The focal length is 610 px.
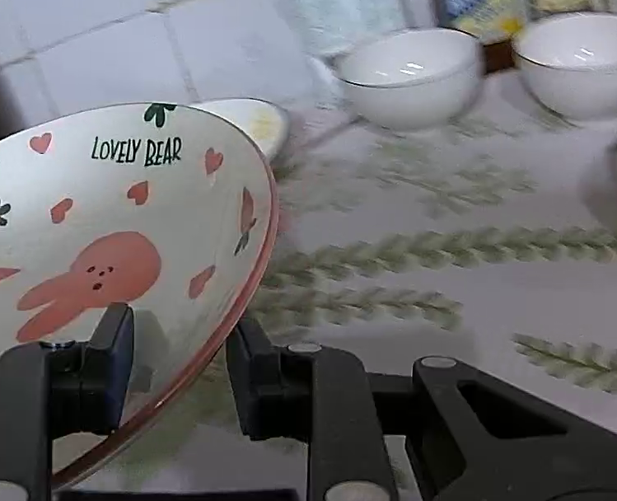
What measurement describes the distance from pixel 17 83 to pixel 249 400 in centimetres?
61.5

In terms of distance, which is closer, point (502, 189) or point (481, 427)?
point (481, 427)

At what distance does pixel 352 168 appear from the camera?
18.65 inches

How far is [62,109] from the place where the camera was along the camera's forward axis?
0.616 m

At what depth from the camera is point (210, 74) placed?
60.3cm

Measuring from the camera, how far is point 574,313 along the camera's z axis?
0.293 metres

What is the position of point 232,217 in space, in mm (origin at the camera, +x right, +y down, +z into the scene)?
(-22, -10, 176)

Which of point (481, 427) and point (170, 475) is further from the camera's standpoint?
point (170, 475)

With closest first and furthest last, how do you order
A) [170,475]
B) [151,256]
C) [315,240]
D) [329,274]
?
[151,256]
[170,475]
[329,274]
[315,240]

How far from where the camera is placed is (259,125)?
0.533m

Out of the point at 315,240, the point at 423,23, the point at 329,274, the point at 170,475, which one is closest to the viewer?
the point at 170,475

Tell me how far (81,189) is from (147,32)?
1.340 feet

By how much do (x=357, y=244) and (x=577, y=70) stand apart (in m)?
0.194

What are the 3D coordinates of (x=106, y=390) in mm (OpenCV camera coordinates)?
(-32, 23, 95)

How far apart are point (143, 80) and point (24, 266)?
44.3 centimetres

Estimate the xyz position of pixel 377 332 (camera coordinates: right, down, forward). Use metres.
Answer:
(0.037, 0.043, 0.324)

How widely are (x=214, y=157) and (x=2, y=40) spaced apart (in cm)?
50.6

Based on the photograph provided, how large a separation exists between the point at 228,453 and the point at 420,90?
286mm

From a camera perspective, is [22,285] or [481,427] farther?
[22,285]

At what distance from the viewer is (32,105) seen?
61.1cm

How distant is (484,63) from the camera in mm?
538

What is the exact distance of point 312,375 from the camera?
0.320 ft

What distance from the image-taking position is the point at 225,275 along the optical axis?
0.159m
